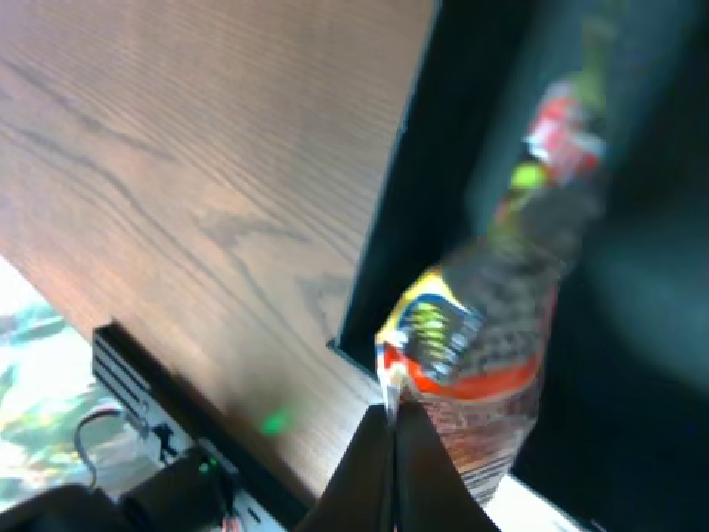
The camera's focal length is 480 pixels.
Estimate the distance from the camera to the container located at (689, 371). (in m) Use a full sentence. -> By my estimate, the container located at (689, 371) is 0.190 m from the camera.
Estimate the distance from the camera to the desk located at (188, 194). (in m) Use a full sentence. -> By my estimate, the desk located at (188, 194) is 0.386 m from the camera.
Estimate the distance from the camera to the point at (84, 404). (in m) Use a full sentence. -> By my estimate, the point at (84, 404) is 1.466 m from the camera.
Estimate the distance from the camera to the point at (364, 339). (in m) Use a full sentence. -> By my estimate, the point at (364, 339) is 0.217 m from the camera.
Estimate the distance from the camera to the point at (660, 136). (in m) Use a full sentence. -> By my estimate, the point at (660, 136) is 0.180 m from the camera.
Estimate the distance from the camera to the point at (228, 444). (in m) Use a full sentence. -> By my estimate, the point at (228, 444) is 0.416 m from the camera.
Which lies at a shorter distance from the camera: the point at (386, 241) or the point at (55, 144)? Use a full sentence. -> For the point at (386, 241) versus the point at (55, 144), closer to the camera is the point at (386, 241).
